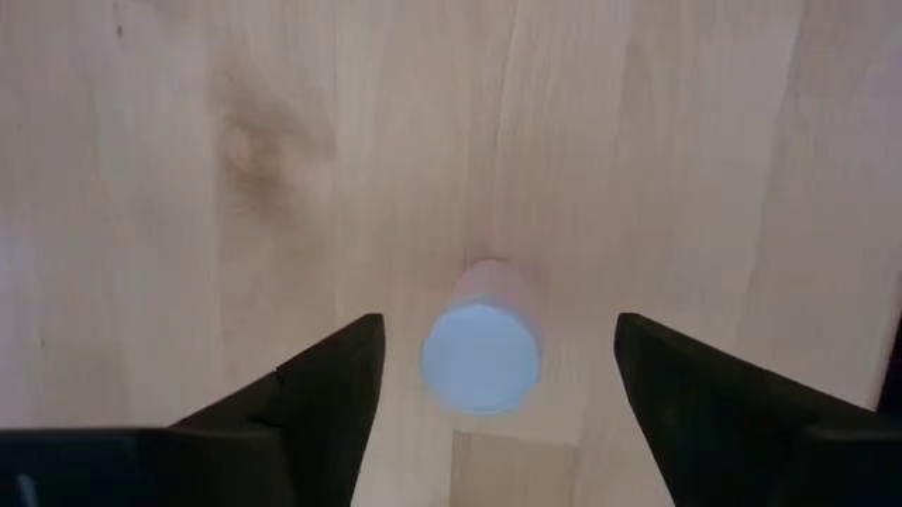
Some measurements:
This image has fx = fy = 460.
From the wrist camera view, how far is the small pink-tinted bottle near x=481, y=342 from the fingertips in cm?
0.5 cm.
